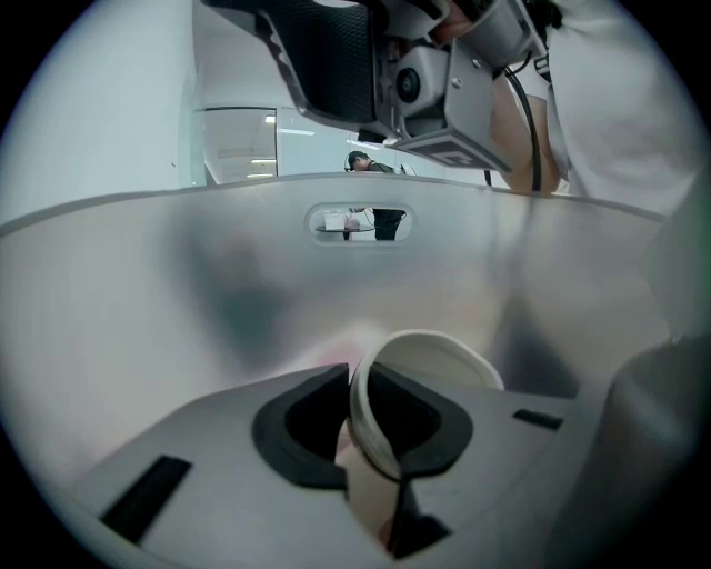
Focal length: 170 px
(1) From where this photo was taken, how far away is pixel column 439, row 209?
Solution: Approximately 12 cm.
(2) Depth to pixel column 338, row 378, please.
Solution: Roughly 9 cm.
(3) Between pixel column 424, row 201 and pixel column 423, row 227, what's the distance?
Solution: Estimated: 2 cm.
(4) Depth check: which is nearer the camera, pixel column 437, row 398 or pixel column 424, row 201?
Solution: The nearer one is pixel column 437, row 398.
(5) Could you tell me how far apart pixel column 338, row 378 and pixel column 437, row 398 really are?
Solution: About 6 cm apart.
